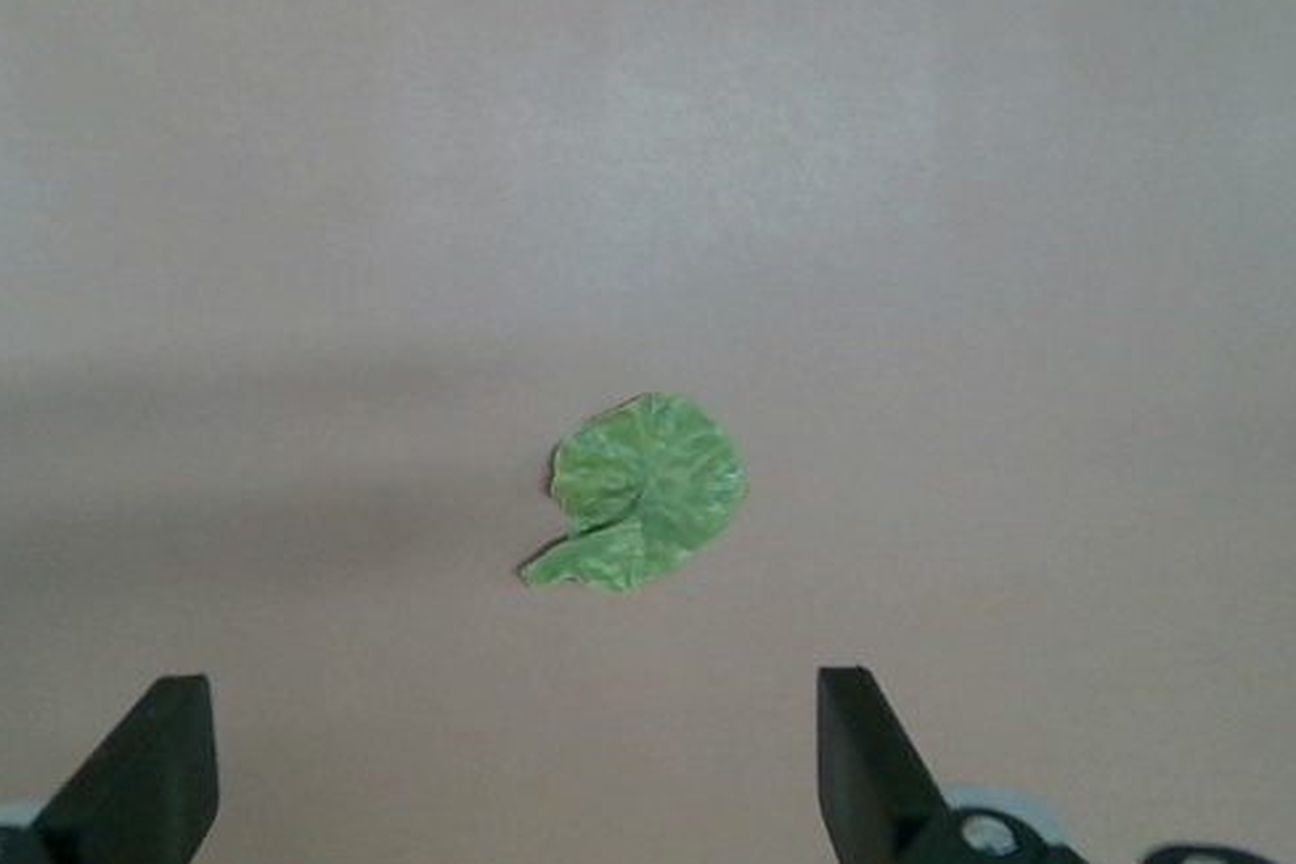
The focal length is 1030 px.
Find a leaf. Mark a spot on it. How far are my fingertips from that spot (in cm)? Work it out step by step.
Where the fingertips would meet: pixel (518, 685), depth ~ 16.4 cm
Leaf: pixel (648, 481), depth ~ 61.9 cm
Ahead = object depth - fingertip depth = 61.9 - 16.4 = 45.5 cm
Right of the fingertips ~ 4.8 cm
Down from the fingertips ~ 4.2 cm
Straight-line distance = sqrt(ahead**2 + right**2 + down**2) = sqrt(45.5**2 + 4.8**2 + 4.2**2) = 45.9 cm
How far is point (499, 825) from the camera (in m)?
0.632
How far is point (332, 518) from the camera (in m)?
0.613
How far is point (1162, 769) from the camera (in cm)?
65.2
